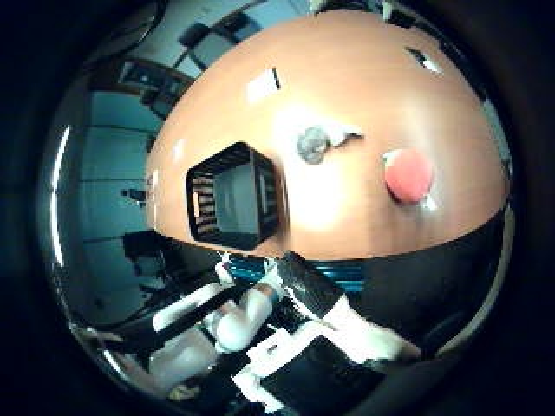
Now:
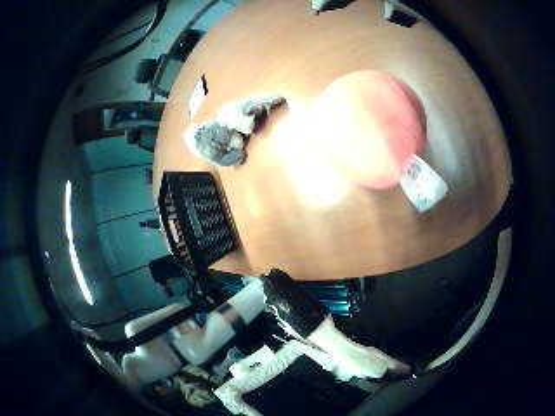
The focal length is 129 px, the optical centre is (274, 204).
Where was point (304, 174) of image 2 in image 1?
[364, 185]
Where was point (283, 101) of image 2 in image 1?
[363, 136]
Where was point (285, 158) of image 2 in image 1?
[354, 172]
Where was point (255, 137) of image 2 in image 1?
[333, 149]
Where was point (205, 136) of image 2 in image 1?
[312, 134]
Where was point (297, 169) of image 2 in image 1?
[361, 181]
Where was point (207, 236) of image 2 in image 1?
[267, 214]
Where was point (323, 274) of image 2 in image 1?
[359, 253]
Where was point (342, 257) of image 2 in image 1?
[374, 241]
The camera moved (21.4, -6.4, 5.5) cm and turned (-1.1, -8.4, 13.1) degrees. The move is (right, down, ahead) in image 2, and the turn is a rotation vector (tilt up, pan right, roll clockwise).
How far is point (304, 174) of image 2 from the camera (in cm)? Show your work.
Match in image 1: (364, 185)
Lens distortion: too large to triangulate
Estimated depth ~ 20.8 cm
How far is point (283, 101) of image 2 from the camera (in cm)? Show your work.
Match in image 1: (363, 136)
Lens distortion: too large to triangulate
Estimated depth ~ 19.7 cm
